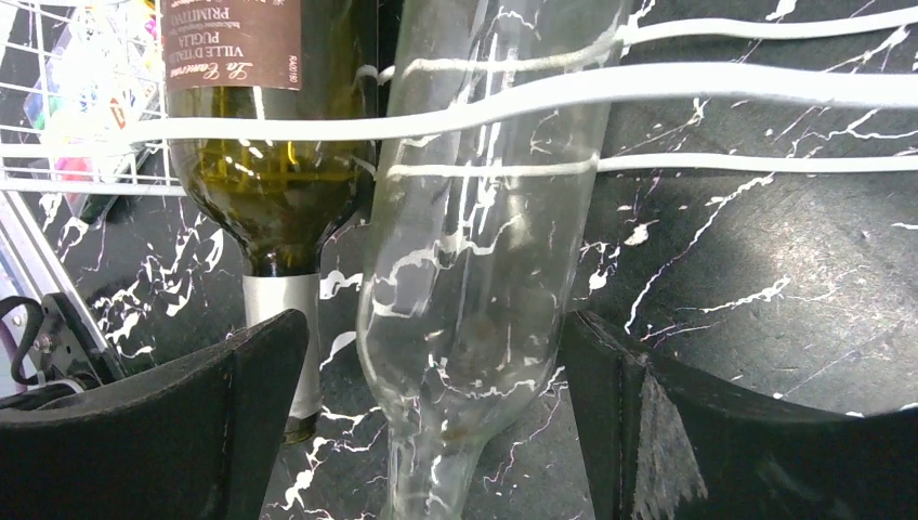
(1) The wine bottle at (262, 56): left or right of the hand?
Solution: Left.
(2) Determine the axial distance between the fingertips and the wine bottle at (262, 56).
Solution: Approx. 6.1 cm.
